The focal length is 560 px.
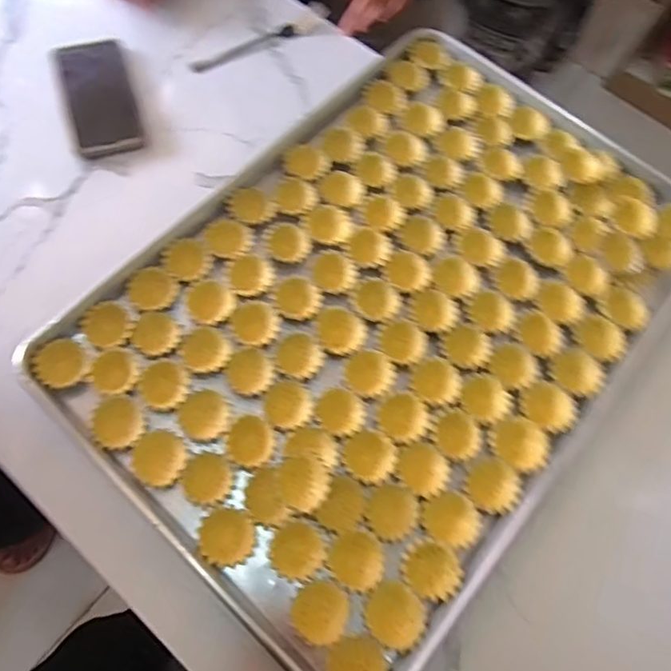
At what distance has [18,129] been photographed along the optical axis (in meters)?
0.564

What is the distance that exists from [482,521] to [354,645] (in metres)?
0.137

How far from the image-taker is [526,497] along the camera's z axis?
47.4 centimetres

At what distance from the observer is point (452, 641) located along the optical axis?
44.5 cm

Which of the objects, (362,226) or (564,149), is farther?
(564,149)

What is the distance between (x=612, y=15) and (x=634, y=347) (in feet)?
5.373

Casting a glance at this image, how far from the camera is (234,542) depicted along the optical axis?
43.8cm

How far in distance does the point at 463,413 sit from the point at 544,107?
374 millimetres

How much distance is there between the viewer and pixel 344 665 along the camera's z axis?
1.372ft

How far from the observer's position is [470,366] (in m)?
0.519

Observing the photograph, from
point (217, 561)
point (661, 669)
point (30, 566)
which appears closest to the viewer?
point (217, 561)

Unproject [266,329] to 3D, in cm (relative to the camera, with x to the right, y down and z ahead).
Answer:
(-6.4, -0.6, 50.6)

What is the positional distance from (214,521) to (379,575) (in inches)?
5.22

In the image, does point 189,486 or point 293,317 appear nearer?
point 189,486

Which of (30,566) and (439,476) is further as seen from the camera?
(30,566)

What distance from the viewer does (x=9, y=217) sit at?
1.722 feet

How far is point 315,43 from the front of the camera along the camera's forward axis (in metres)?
0.661

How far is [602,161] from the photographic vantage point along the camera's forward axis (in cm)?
62.0

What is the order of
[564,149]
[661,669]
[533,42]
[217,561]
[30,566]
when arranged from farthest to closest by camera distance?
[533,42] → [30,566] → [564,149] → [661,669] → [217,561]

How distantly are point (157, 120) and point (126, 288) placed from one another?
20.7 centimetres

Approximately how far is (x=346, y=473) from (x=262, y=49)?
49.4 cm

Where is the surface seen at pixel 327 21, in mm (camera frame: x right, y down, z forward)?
(-11, -379, 672)

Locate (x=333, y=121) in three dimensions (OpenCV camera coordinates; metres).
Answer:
(-0.003, -0.232, 0.607)
